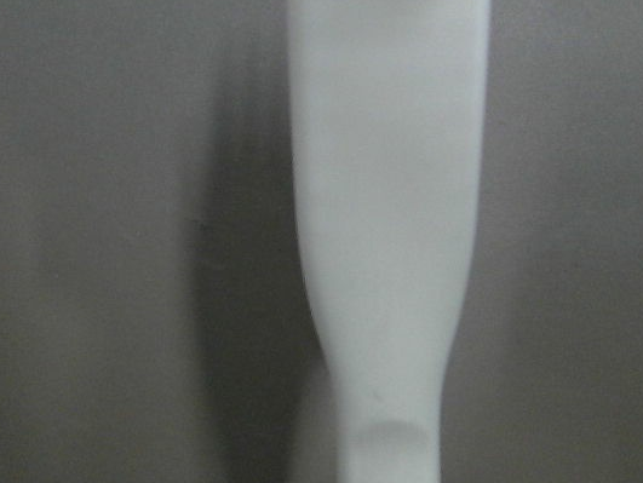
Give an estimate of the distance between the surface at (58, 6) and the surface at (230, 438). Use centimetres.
19.7

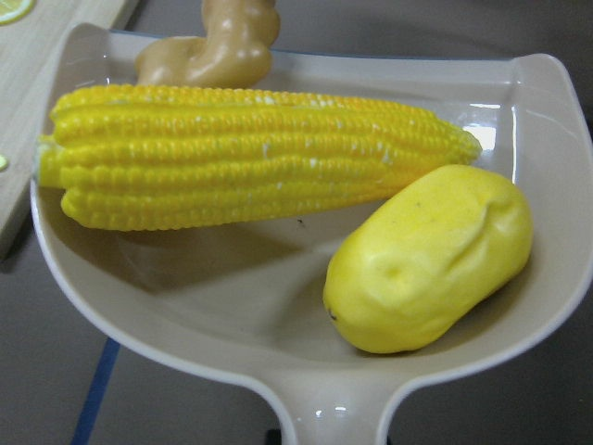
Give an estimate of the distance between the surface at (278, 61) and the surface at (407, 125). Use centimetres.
9.0

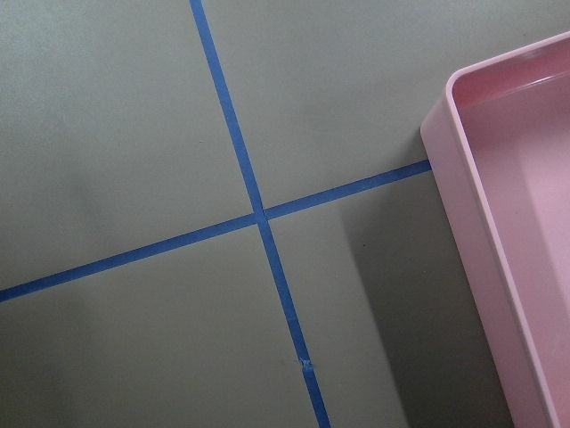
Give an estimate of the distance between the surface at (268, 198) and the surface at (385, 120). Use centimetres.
12.1

